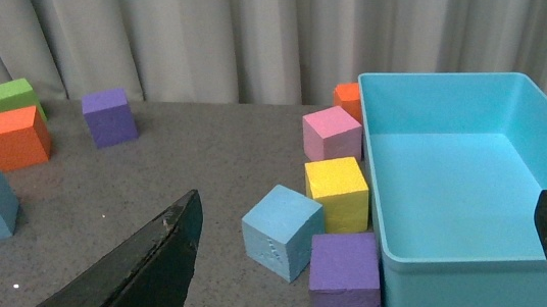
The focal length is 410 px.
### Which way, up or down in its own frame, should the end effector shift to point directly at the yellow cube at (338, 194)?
down

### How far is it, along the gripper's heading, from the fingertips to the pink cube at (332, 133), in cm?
36.3 centimeters

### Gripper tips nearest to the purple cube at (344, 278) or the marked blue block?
the purple cube

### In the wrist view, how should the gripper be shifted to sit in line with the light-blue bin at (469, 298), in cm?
right 11.0 centimeters; down 23.4 centimeters

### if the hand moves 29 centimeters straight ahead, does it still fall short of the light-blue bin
no

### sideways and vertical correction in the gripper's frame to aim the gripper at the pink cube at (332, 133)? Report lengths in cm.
left 0.3 centimeters; down 21.9 centimeters

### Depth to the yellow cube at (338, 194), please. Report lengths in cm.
43.0 centimeters

